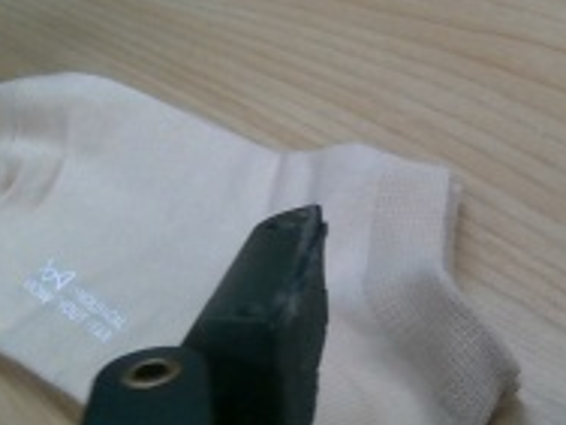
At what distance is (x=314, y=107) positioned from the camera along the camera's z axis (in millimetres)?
209

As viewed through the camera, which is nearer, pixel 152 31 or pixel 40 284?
pixel 40 284

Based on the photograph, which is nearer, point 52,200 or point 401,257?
point 401,257

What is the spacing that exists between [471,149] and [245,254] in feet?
0.351

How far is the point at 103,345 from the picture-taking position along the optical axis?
172 millimetres

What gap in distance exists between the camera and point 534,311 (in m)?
0.140

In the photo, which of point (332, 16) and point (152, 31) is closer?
point (332, 16)

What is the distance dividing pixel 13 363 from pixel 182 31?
136 millimetres

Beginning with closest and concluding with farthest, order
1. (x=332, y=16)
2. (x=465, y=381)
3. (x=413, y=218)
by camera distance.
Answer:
1. (x=465, y=381)
2. (x=413, y=218)
3. (x=332, y=16)

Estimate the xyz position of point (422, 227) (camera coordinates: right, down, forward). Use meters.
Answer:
(0.033, 0.004, 0.151)

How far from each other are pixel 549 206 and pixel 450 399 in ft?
0.190

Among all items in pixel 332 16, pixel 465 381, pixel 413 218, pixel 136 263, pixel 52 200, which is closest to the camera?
pixel 465 381

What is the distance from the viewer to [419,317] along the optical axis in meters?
0.136

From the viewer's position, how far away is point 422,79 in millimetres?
201

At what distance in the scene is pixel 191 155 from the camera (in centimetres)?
20.6

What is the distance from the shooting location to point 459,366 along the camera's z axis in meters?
0.130

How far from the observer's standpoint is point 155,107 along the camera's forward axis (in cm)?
21.9

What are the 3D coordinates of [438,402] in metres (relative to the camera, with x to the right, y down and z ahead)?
(0.032, 0.039, 0.131)

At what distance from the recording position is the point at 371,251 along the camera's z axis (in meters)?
0.153

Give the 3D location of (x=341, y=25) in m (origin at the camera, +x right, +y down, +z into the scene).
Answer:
(0.021, -0.066, 0.231)

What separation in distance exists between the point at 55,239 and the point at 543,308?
137 mm

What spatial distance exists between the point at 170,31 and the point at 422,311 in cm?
17.1

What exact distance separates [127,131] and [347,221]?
8.5 cm
